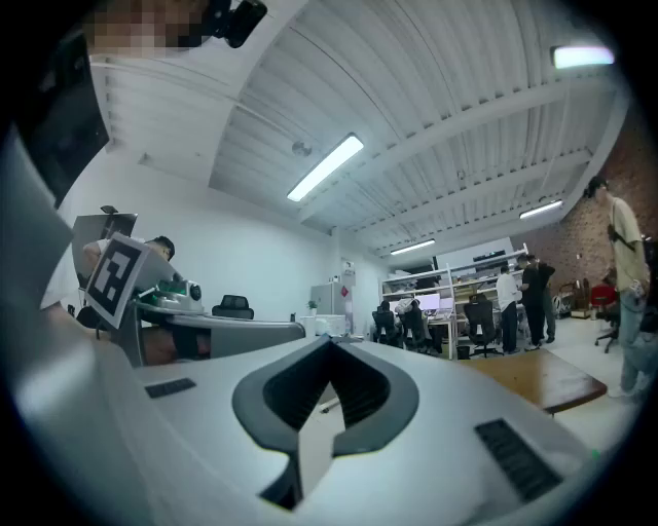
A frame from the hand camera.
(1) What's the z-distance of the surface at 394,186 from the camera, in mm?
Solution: Around 2210 mm
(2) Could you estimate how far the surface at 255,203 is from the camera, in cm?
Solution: Around 238.2 cm
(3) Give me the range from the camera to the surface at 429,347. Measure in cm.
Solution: Around 237.5 cm
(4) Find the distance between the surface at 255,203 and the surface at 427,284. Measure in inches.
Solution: Around 212.4 in
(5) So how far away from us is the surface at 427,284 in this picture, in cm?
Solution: Around 473.5 cm
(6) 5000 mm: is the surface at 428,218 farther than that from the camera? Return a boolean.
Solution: False
